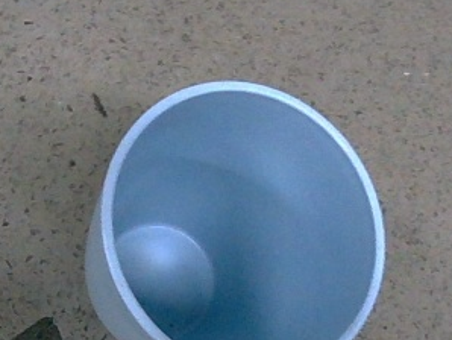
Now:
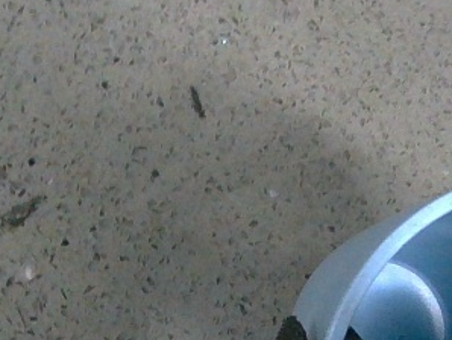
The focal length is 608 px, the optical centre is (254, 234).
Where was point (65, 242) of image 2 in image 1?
[5, 223]
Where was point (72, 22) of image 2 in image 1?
out of view
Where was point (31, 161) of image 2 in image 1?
out of view
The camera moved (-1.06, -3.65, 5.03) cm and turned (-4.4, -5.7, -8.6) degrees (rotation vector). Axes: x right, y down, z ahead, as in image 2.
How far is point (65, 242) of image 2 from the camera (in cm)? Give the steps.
Match in image 1: (5, 223)
Lens distortion: small
Without the rotation = (5, 223) rotated by (4.4, 5.7, 8.6) degrees = (79, 146)
Shift in y = 146 - 242 = -96 px
Pixels from centre = 146 - 234 = -88 px
Depth = (focal length · move down - pixels from centre · move ahead) / shift = (608 · (-3.65) - (-88) · 5.03) / (-96) = (-2219.2 - (-442.64)) / (-96) = -1776.56 / (-96) = 18.5 cm
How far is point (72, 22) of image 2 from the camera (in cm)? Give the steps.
Match in image 1: out of view, so can't triangulate
Depth by eye ≈ 19.5 cm
